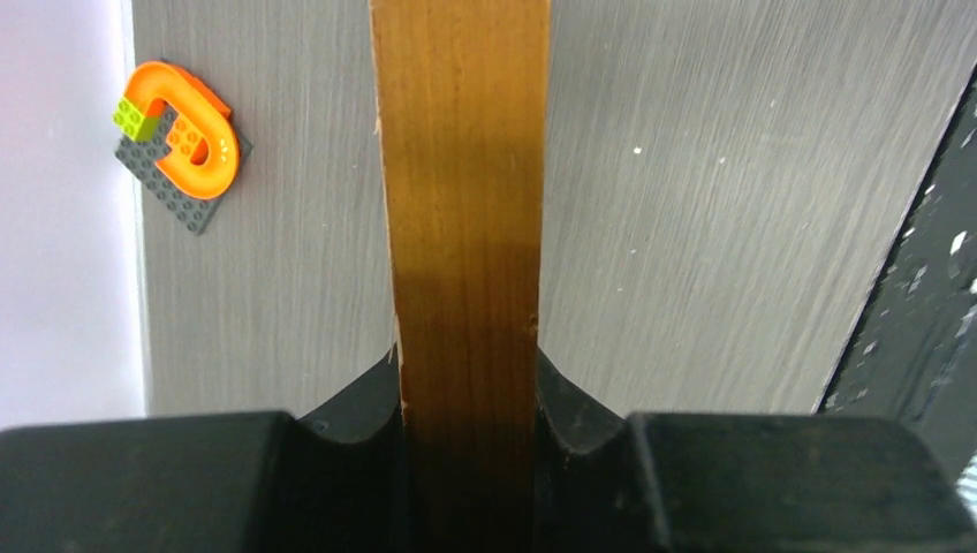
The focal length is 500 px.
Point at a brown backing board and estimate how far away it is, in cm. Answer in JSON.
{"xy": [459, 51], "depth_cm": 6.1}
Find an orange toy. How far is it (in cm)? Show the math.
Pixel: (202, 160)
Edge pixels: (131, 76), (233, 178)
Size in the image = sqrt((233 - 131)**2 + (178 - 76)**2) = 144 px
True size ~ 14.2 cm
Distance = focal length * true size / size in the image = 500 * 14.2 / 144 = 49.3 cm
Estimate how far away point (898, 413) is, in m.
0.381
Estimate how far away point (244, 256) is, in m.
0.533
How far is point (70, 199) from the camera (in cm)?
51.3
